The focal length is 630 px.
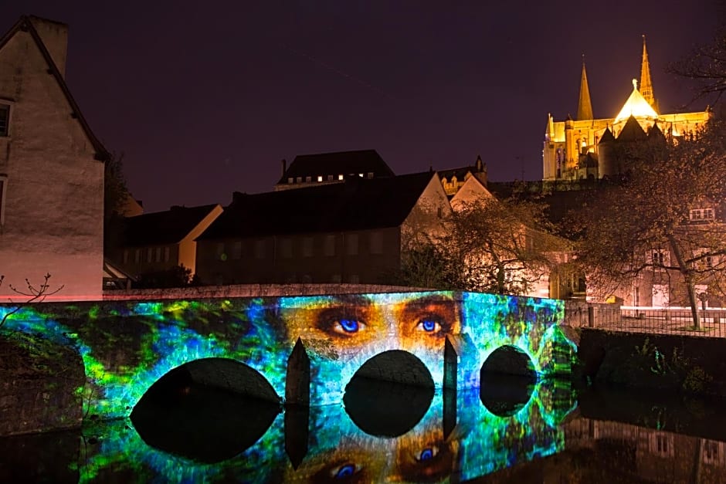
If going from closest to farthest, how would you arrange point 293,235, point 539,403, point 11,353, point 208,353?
point 11,353, point 208,353, point 539,403, point 293,235

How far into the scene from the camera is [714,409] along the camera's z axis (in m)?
21.2

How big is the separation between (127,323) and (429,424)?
30.8ft

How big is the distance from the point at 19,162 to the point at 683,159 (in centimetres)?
2541

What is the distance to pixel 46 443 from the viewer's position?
13945 mm

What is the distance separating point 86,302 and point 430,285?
65.5 ft

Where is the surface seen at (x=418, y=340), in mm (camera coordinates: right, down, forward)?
(1945, 3407, 21938)

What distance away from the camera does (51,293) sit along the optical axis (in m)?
19.4

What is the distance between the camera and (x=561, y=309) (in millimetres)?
28266

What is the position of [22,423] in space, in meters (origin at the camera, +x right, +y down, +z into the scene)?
(-7.45, 3.97, 13.83)

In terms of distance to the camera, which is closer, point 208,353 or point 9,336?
point 9,336

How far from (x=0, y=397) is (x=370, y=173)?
2658 inches

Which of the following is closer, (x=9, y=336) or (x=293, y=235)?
(x=9, y=336)

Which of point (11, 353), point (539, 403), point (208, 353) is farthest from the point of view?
point (539, 403)

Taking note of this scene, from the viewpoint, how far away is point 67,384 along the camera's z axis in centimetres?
1455

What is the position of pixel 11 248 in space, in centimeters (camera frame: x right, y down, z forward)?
(-1042, 18, 1875)

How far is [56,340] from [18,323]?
0.97 meters

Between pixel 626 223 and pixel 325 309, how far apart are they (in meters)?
15.3

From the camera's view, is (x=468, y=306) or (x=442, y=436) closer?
(x=442, y=436)

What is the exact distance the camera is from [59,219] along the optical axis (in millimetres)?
19797

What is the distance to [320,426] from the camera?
58.9ft

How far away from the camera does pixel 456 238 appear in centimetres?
3669

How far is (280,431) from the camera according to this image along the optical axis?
57.0 feet
